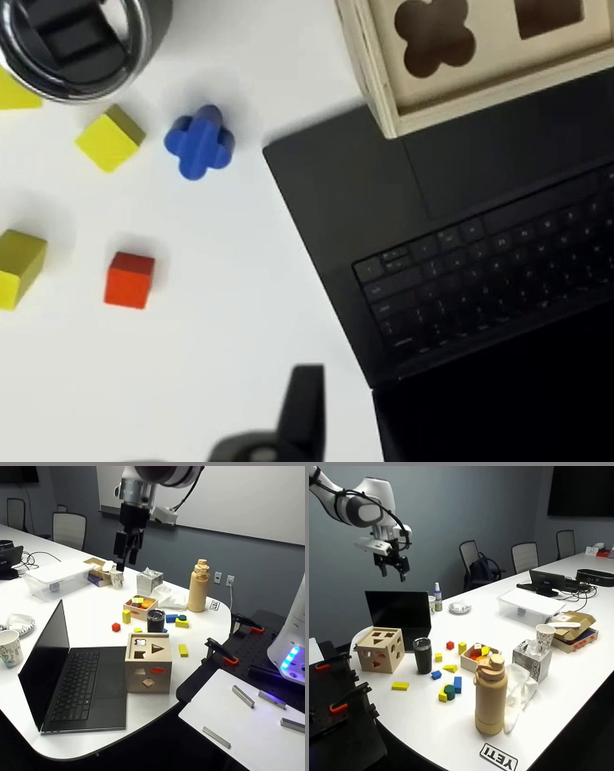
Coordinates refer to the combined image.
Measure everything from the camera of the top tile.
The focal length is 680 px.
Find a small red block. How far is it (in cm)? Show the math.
Location: (129, 280)
Edge pixels: (125, 307), (134, 253)
Apparent span = sqrt((134 - 125)**2 + (307 - 253)**2) = 55 px
True span ~ 4.1 cm
Distance = focal length * true span / apparent span = 680 * 4.1 / 55 = 50.7 cm
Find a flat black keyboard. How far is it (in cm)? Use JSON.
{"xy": [535, 249], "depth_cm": 54.7}
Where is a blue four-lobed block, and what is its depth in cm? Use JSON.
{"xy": [199, 143], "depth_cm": 43.3}
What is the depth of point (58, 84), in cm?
35.3
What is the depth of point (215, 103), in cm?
46.6
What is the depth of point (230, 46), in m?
0.45
